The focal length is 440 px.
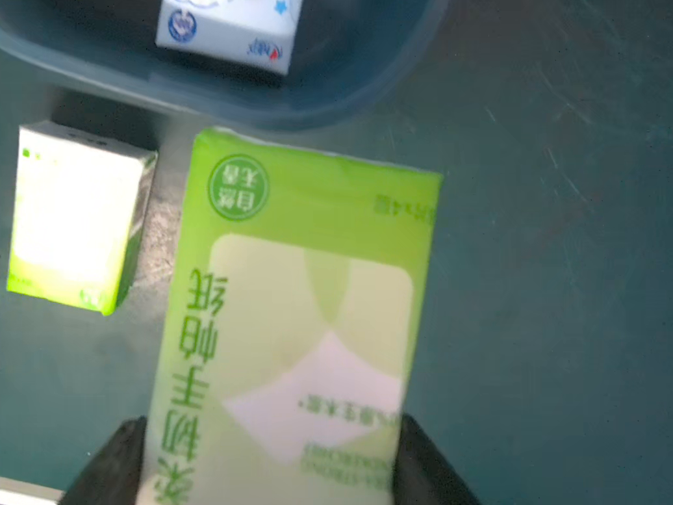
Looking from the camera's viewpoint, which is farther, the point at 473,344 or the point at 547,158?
the point at 473,344

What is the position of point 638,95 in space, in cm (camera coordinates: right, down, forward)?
(13.9, -7.1, 23.4)

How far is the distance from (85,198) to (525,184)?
21.1cm

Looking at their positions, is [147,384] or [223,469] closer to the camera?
[223,469]

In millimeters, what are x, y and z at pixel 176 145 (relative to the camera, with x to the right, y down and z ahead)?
(-76, -48, 194)

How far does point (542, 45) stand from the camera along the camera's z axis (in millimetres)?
215

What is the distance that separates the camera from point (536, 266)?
0.846 feet

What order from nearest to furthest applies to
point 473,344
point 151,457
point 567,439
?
point 151,457 → point 473,344 → point 567,439

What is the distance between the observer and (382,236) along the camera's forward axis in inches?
3.40

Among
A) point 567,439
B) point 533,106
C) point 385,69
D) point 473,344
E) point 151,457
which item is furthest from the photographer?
point 567,439

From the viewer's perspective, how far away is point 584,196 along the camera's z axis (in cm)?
24.8

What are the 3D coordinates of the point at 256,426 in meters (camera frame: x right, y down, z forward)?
(-0.015, 0.030, 0.083)

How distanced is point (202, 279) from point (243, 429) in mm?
27

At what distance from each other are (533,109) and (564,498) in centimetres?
23.2

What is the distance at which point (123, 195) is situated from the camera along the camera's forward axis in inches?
6.83

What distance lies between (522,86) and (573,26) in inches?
1.22

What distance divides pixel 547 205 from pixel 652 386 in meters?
0.131

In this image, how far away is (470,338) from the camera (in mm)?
267

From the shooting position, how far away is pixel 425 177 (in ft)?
0.288

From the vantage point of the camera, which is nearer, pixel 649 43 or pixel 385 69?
pixel 385 69

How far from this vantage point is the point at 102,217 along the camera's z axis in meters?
0.174

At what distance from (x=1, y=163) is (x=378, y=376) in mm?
199

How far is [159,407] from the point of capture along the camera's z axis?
0.079 meters
